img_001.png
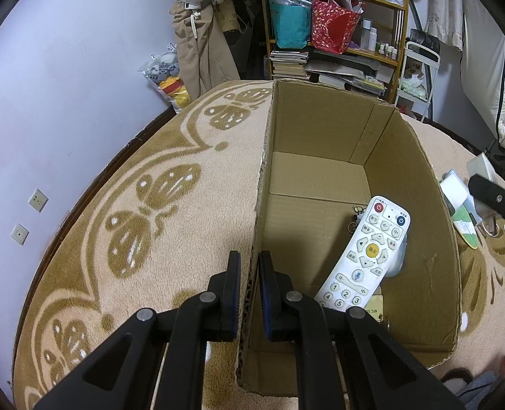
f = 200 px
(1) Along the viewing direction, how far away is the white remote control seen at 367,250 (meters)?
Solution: Roughly 0.144 meters
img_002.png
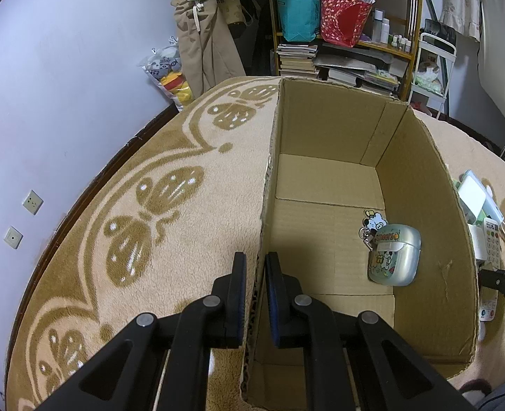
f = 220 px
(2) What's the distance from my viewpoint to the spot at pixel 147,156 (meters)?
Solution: Roughly 0.348 meters
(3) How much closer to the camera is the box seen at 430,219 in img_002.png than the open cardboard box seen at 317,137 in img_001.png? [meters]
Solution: 0.098 meters
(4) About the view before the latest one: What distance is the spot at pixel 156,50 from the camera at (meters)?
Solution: Roughly 0.823 meters
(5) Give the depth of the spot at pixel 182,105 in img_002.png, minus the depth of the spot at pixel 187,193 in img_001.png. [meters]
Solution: 0.782 meters
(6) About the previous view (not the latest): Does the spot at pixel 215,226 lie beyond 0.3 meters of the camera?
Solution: Nope
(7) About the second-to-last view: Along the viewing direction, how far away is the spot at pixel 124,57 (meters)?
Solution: Roughly 0.694 meters
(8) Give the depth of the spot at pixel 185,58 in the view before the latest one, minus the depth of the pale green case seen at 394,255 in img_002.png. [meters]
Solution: 0.656 meters
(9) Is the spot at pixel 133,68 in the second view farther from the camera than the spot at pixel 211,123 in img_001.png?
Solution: Yep
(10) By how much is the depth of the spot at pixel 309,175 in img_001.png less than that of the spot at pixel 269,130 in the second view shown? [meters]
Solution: 0.088 meters
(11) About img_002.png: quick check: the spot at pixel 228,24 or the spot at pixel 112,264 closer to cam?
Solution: The spot at pixel 112,264
